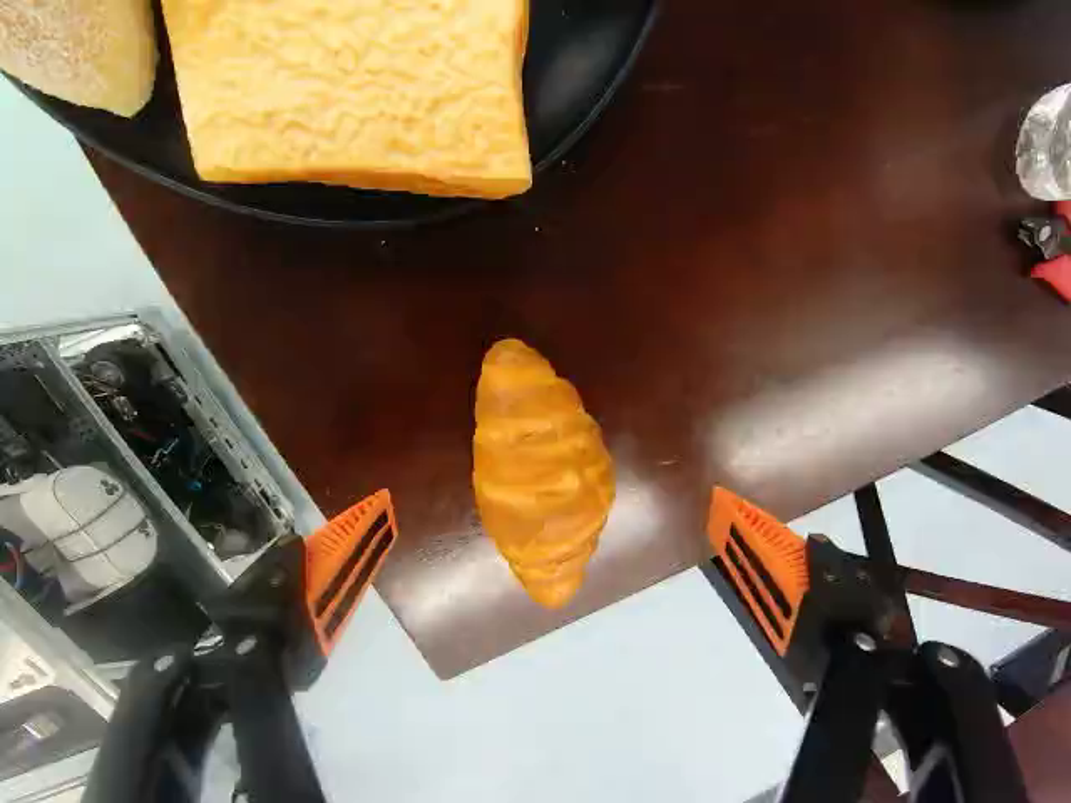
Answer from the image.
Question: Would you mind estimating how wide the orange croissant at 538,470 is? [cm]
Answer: About 7cm, judging by the image.

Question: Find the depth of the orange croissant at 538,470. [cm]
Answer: Depth: 17cm.

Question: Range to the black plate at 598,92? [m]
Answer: That's 0.15m.

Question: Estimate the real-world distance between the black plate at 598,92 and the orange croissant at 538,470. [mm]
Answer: About 149mm.

